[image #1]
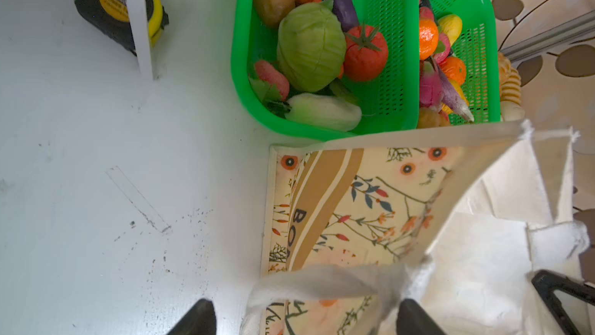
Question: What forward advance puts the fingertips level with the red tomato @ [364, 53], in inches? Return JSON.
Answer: {"result_in": 13.4}

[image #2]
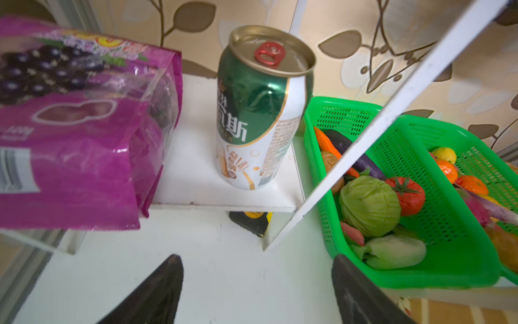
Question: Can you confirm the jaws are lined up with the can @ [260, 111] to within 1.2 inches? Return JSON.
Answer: {"result": false}

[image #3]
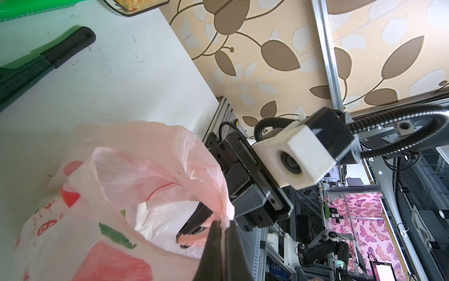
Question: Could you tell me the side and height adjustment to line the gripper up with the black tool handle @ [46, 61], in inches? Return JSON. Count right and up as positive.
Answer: {"right_in": -11.0, "up_in": 3.2}

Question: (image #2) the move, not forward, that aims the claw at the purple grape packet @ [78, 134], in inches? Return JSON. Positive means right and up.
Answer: {"right_in": -3.9, "up_in": 2.2}

